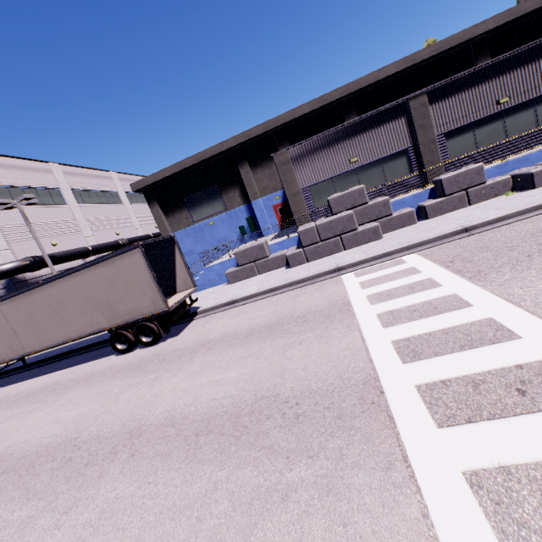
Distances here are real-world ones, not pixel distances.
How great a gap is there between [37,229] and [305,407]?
27.7 metres

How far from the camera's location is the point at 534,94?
14242mm

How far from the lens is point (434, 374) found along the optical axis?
4293 mm

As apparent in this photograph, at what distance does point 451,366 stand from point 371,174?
574 inches

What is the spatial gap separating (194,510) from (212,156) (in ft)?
84.1

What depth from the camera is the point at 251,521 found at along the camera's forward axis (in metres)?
3.17

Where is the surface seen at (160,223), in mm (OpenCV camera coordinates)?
(-11208, -4767, 27484)

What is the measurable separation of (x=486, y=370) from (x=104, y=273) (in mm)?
11777

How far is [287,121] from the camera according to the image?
23.0 metres

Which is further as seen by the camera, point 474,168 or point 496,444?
point 474,168

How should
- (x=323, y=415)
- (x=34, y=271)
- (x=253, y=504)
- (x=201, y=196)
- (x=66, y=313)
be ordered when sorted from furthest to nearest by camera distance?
(x=201, y=196) → (x=34, y=271) → (x=66, y=313) → (x=323, y=415) → (x=253, y=504)

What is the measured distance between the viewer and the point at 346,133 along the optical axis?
1602 centimetres

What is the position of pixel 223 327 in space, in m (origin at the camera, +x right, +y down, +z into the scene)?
(-1.80, 2.12, 10.21)

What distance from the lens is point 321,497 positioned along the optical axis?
314 cm

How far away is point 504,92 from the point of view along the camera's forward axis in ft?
47.3

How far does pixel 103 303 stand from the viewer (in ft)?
35.9

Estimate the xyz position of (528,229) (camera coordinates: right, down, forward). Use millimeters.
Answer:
(8240, -1344, 8688)

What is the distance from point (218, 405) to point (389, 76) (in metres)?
26.1

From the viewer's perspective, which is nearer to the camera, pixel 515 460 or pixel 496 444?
pixel 515 460

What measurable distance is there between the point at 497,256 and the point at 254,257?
1109cm

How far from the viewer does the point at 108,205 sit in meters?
31.4

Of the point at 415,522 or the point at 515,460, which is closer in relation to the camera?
the point at 415,522

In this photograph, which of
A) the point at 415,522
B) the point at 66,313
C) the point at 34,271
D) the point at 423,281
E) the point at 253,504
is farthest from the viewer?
the point at 34,271
